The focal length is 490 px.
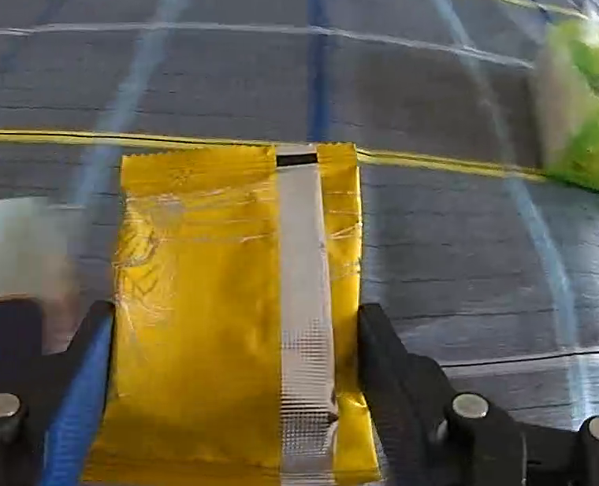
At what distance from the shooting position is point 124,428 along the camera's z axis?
99mm

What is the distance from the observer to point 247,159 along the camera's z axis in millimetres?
135

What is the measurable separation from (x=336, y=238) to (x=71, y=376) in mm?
72

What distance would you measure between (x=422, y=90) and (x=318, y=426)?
21.9 centimetres

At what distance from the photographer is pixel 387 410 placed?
0.305 ft

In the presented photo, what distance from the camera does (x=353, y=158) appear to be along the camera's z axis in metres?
0.136

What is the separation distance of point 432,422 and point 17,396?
73mm

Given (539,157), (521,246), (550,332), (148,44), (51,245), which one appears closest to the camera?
(51,245)

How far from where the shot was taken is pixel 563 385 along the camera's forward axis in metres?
0.165

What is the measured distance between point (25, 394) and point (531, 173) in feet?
0.798

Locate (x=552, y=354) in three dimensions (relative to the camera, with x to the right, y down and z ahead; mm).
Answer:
(102, 47, 173)

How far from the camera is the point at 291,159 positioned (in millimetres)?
135

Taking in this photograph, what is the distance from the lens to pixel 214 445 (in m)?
0.100

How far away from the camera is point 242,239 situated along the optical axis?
0.400 feet

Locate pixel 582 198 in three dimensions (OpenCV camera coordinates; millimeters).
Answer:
(152, -18, 226)

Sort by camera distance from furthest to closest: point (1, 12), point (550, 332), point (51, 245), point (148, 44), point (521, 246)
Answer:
point (1, 12)
point (148, 44)
point (521, 246)
point (550, 332)
point (51, 245)

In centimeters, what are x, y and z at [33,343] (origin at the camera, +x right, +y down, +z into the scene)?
(-7.7, 3.2, 12.6)

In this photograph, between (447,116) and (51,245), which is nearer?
(51,245)

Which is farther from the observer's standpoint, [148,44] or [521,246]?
[148,44]

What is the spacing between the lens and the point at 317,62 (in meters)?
0.274

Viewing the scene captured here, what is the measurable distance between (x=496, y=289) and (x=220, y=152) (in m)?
0.127

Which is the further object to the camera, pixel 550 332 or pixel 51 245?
pixel 550 332
